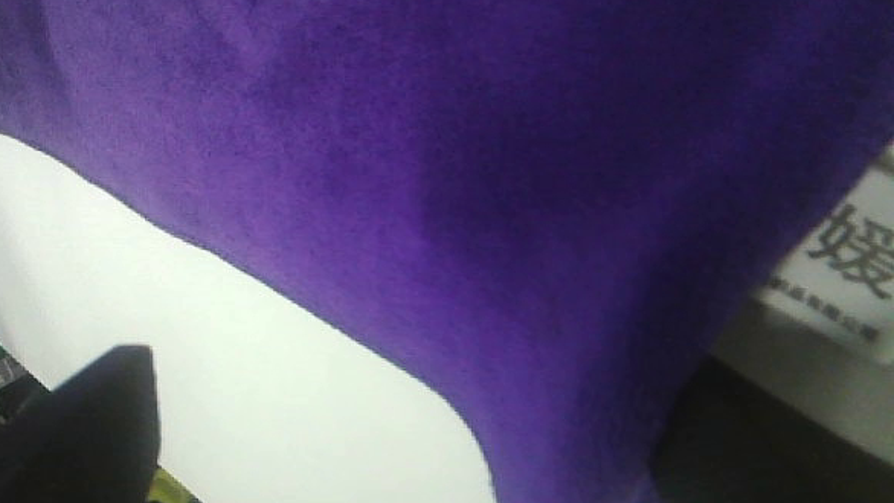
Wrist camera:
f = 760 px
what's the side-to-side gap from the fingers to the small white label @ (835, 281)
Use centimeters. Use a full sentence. To line the gripper up with the small white label @ (835, 281), it needs to move 4.7 centimeters right.
